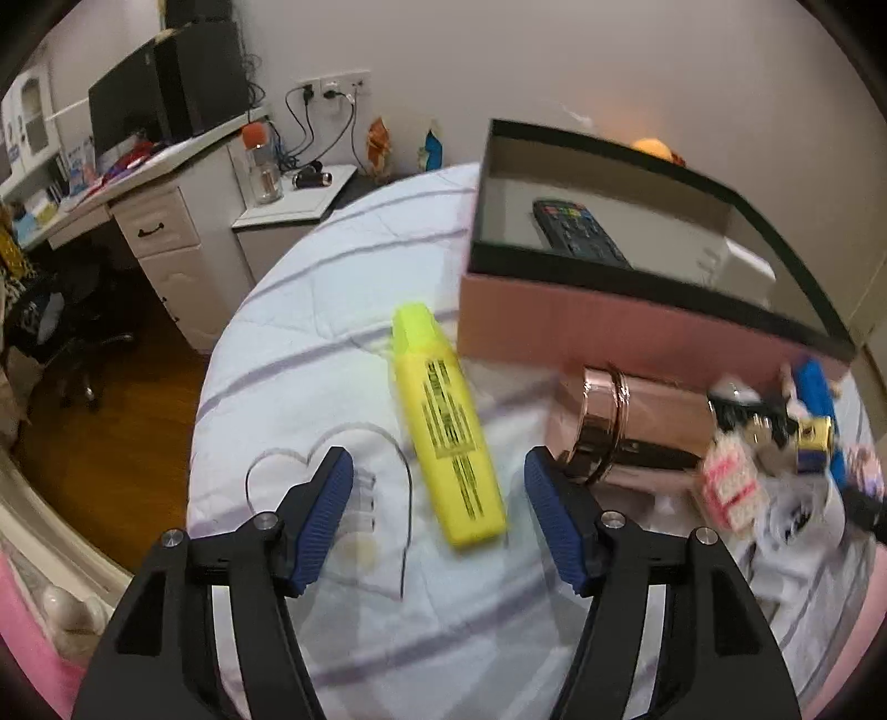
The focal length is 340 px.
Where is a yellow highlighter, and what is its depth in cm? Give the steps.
Position in the image: (444, 421)
Endpoints: (409, 435), (476, 413)
Span in the image = sqrt((476 - 409)^2 + (435 - 413)^2) = 71 px
Actual span: about 2.5 cm
Depth = focal length * actual span / span in the image = 340 * 2.5 / 71 = 12.0 cm
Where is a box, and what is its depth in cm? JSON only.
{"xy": [610, 321], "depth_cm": 12.4}
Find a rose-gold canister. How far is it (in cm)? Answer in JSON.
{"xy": [621, 421], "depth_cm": 9.1}
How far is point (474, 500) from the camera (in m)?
0.10
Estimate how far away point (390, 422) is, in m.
0.13
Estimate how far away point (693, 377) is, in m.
0.14
